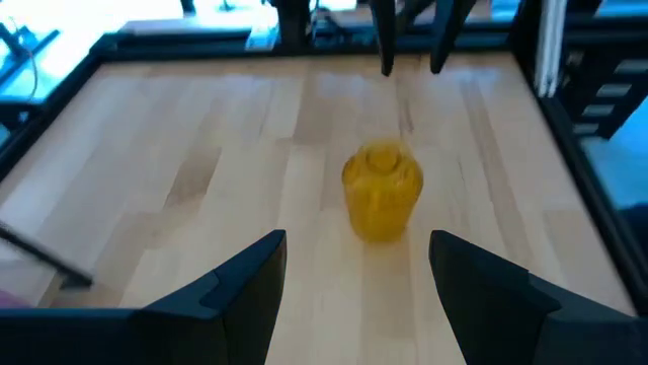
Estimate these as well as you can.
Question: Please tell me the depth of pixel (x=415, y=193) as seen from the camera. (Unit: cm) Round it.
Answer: 28 cm

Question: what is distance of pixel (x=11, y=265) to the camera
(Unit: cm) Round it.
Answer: 30 cm

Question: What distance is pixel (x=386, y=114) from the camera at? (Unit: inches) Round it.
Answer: 18 in

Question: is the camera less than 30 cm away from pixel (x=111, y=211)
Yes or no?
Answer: no

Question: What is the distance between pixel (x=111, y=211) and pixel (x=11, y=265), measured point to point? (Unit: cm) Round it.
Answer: 10 cm

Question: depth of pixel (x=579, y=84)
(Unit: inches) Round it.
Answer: 21 in

